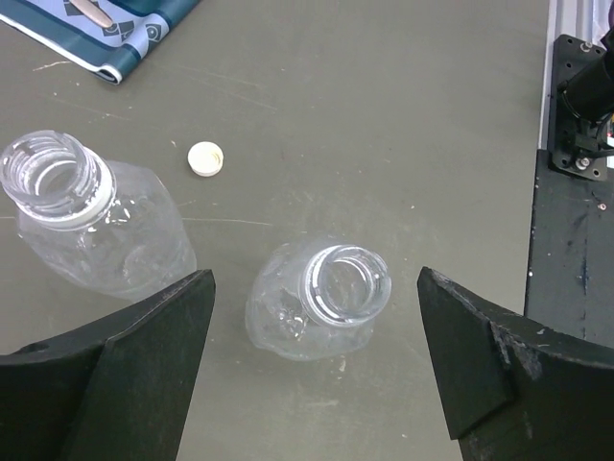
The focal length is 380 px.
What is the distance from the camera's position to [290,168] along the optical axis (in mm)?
365

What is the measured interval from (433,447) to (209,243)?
261 mm

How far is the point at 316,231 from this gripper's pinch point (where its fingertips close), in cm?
20.4

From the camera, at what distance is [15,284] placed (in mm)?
292

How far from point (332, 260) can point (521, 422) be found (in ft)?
0.263

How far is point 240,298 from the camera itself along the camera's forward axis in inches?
12.69

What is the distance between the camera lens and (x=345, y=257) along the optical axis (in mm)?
144

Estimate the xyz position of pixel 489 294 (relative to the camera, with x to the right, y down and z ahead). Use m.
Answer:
(0.175, 0.062, 0.367)

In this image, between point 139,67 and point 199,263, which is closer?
point 199,263

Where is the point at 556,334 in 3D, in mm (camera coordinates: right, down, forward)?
(56, 24, 85)

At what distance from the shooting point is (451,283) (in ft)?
0.415

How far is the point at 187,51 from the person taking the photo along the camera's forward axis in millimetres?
380

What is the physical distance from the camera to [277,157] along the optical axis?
1.201 feet

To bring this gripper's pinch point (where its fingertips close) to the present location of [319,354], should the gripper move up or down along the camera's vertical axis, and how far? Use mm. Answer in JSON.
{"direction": "down", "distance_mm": 85}

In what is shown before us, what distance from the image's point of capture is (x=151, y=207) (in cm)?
17.9

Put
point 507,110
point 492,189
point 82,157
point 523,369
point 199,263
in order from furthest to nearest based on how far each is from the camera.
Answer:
1. point 507,110
2. point 492,189
3. point 199,263
4. point 82,157
5. point 523,369

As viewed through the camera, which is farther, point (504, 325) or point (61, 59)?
point (61, 59)

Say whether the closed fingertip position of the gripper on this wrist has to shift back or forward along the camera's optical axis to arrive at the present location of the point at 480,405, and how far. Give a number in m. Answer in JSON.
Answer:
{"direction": "back", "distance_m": 0.055}

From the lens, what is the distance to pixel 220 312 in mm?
316

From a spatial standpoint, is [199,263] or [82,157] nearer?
[82,157]

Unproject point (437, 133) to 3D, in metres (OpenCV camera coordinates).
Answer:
(0.138, -0.106, 0.409)

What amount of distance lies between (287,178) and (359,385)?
0.652 ft

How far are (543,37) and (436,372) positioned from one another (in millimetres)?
530

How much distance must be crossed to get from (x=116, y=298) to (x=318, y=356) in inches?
6.81

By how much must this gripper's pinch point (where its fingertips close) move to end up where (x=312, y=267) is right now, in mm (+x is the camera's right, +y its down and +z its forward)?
(-1, -6, -9)

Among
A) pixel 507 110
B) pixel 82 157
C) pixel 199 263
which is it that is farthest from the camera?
pixel 507 110

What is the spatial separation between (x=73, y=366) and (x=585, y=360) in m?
0.089
